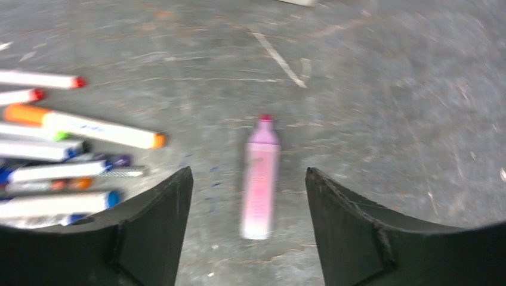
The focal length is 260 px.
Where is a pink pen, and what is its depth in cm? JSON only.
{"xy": [262, 147], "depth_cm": 20.9}
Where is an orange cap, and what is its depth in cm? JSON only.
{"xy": [78, 184], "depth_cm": 20.8}
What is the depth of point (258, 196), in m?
0.211
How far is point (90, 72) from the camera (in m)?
0.216
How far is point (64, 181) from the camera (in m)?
0.206
